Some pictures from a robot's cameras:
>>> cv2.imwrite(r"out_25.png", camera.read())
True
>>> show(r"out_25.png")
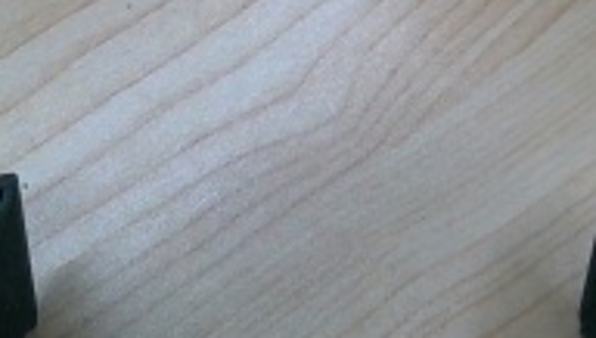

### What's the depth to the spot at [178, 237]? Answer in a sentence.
The spot at [178, 237] appears at a camera distance of 10.3 cm.

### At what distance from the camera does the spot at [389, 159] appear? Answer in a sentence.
From the viewpoint of this photo, the spot at [389, 159] is 11.2 cm away.

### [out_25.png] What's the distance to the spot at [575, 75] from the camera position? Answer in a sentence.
Along the camera's viewing axis, the spot at [575, 75] is 12.2 cm out.

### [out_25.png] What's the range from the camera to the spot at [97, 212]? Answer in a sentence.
The distance between the lens and the spot at [97, 212] is 10.5 cm.

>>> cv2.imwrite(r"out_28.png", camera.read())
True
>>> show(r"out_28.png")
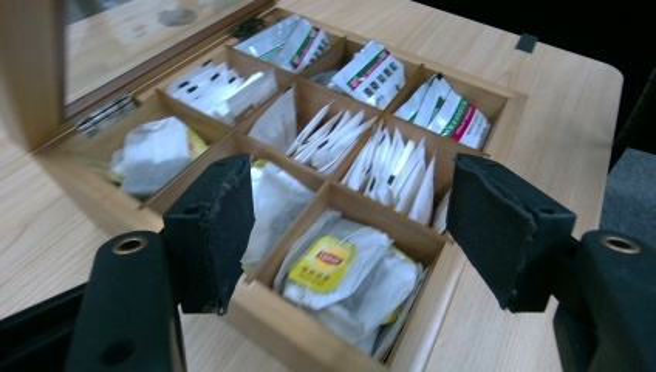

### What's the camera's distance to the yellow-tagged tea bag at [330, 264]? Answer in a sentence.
From the lens, the yellow-tagged tea bag at [330, 264] is about 16.7 cm away.

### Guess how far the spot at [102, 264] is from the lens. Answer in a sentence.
The distance from the camera to the spot at [102, 264] is 6.1 cm.

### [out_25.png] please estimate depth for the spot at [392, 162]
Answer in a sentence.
From the lens, the spot at [392, 162] is about 11.2 cm away.

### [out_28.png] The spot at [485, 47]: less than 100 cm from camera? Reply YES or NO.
YES

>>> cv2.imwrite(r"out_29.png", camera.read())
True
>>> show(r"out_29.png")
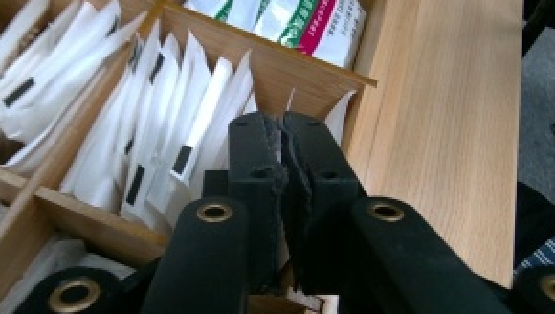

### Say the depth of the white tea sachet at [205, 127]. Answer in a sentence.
Looking through the camera, the white tea sachet at [205, 127] is about 11.8 cm away.

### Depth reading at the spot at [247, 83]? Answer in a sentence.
The distance from the camera to the spot at [247, 83] is 13.1 cm.

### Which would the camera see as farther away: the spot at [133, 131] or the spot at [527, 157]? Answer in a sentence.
Looking at the spot at [133, 131] and the spot at [527, 157], the one further back is the spot at [527, 157].

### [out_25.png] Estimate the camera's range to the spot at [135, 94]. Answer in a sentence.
The spot at [135, 94] appears at a camera distance of 11.6 cm.

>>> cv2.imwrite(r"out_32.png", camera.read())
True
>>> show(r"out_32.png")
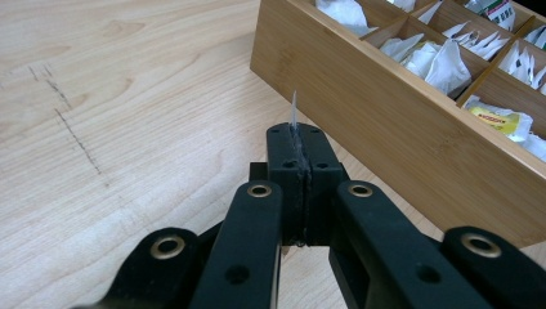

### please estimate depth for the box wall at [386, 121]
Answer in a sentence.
The distance from the camera to the box wall at [386, 121] is 18.1 cm.

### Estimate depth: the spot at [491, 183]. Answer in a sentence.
By my estimate, the spot at [491, 183] is 15.4 cm from the camera.

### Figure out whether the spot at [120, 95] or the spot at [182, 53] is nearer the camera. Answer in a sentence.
In the comparison between the spot at [182, 53] and the spot at [120, 95], the closer to the camera is the spot at [120, 95].

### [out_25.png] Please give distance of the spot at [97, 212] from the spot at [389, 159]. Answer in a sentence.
A string stretched from the spot at [97, 212] to the spot at [389, 159] would measure 4.8 cm.

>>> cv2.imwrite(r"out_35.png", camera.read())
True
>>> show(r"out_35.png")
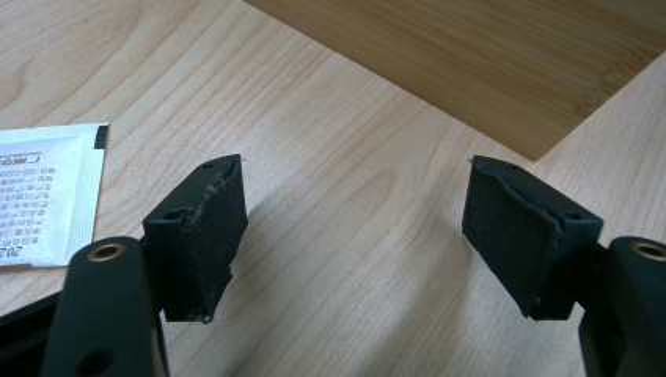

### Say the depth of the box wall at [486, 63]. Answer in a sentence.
The distance between the lens and the box wall at [486, 63] is 10.2 cm.

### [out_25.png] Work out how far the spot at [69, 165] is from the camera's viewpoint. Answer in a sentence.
The spot at [69, 165] has a depth from the camera of 10.8 cm.

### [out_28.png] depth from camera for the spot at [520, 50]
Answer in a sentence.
The depth of the spot at [520, 50] is 42.6 cm.

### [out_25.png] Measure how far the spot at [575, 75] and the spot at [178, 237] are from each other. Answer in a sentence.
In the real scene, the spot at [575, 75] and the spot at [178, 237] are separated by 7.4 cm, point to point.

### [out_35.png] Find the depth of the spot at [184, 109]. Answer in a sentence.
The depth of the spot at [184, 109] is 12.1 cm.

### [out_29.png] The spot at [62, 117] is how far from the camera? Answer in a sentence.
The estimated depth of the spot at [62, 117] from the camera is 10.5 cm.

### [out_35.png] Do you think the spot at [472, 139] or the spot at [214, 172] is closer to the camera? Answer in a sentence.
Comparing the spot at [472, 139] with the spot at [214, 172], the nearer to the camera is the spot at [214, 172].

